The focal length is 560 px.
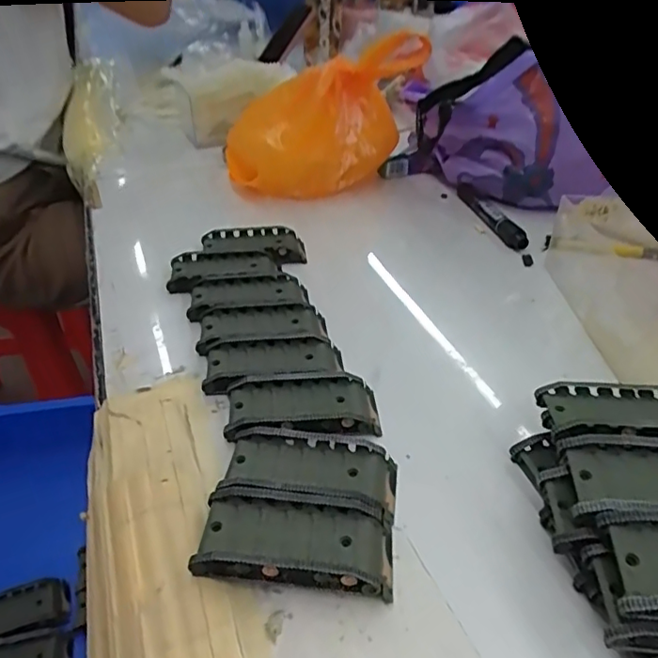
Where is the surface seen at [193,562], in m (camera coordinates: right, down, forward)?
(-0.065, 0.111, 0.268)

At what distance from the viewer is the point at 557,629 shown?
0.268 metres

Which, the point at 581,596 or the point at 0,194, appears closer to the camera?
the point at 581,596

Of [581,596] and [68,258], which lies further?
[68,258]

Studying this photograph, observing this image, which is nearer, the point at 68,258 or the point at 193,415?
the point at 193,415

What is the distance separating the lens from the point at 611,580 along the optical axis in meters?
0.255

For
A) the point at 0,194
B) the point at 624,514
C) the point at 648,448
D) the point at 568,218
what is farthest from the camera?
the point at 0,194

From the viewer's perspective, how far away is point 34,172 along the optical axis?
0.850m

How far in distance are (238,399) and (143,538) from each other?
0.105 meters

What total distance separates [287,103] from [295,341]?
0.328 metres

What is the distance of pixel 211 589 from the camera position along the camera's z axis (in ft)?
0.883

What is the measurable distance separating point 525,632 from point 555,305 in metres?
0.297

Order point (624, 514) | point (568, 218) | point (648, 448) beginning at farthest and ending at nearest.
point (568, 218), point (648, 448), point (624, 514)

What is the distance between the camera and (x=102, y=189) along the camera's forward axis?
2.245 ft

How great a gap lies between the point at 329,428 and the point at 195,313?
0.516 feet

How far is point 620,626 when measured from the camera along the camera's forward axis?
0.239 m

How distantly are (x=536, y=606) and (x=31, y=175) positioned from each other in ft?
2.880

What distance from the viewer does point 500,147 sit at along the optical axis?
24.49 inches

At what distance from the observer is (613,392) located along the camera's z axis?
1.136 ft

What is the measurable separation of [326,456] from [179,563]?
9.9 centimetres

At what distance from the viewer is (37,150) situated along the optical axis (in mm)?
833

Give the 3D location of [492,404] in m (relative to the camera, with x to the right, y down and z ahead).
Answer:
(0.115, 0.053, 0.395)

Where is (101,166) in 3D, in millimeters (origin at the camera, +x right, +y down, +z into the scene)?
(-271, -193, 669)
